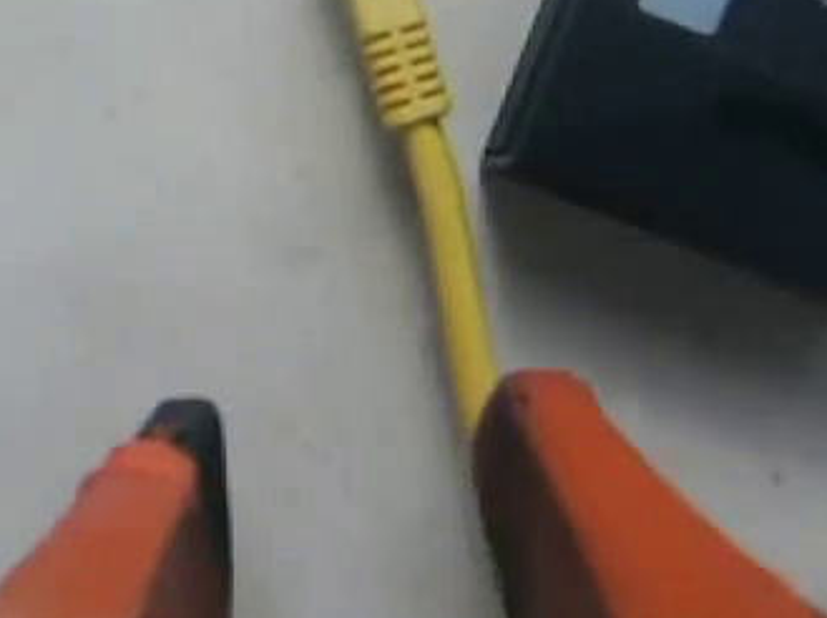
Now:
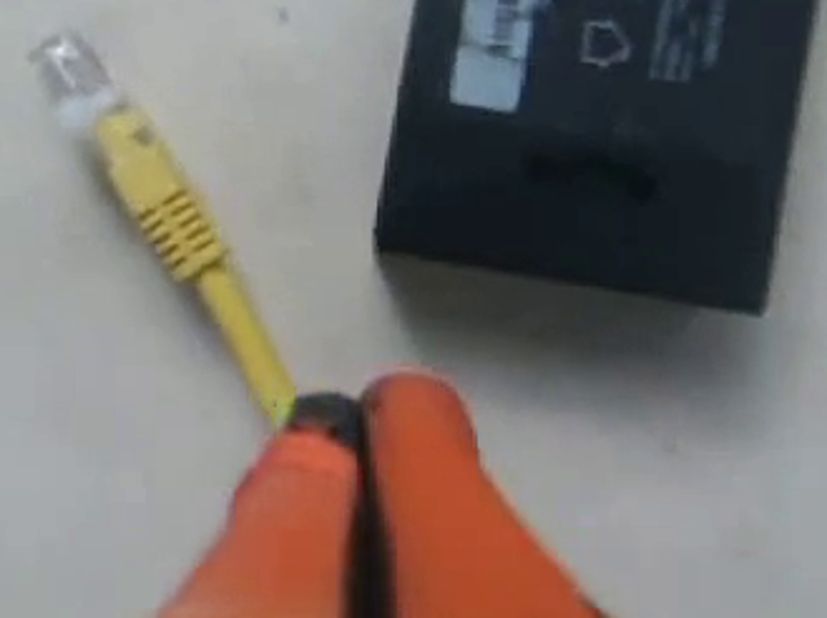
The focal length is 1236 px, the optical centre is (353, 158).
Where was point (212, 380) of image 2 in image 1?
[256, 294]
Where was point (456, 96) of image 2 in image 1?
[645, 4]
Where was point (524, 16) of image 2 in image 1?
out of view
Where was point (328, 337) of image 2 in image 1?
[403, 271]
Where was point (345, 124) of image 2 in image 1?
[472, 24]
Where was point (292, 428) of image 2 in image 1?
on the gripper
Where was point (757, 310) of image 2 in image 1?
out of view
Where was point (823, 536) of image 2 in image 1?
out of view
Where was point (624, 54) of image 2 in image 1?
out of view
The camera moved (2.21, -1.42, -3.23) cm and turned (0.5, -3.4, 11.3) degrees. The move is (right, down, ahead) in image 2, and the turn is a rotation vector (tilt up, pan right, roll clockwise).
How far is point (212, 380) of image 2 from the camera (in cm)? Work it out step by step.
Same point in image 1: (256, 294)
Lens distortion: small
Without the rotation = (256, 294) rotated by (-0.5, 3.4, -11.3) degrees = (359, 314)
Parallax in x = 359 − 212 = 147 px
Pixels from centre = 359 − 353 = 6 px
Depth = (focal length × move right − pixels from centre × move ahead) ÷ parallax = (1236 × 2.21 − 6 × (-3.23)) ÷ 147 = (2731.56 − (-19.38)) ÷ 147 = 2750.94 ÷ 147 = 18.7 cm
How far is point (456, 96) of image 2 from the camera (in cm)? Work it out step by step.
Same point in image 1: (645, 4)
Lens distortion: small
Without the rotation = (645, 4) rotated by (-0.5, 3.4, -11.3) degrees = (687, -50)
Parallax in x = 687 − 456 = 231 px
Pixels from centre = 687 − 353 = 334 px
Depth = (focal length × move right − pixels from centre × move ahead) ÷ parallax = (1236 × 2.21 − 334 × (-3.23)) ÷ 231 = (2731.56 − (-1078.82)) ÷ 231 = 3810.38 ÷ 231 = 16.5 cm
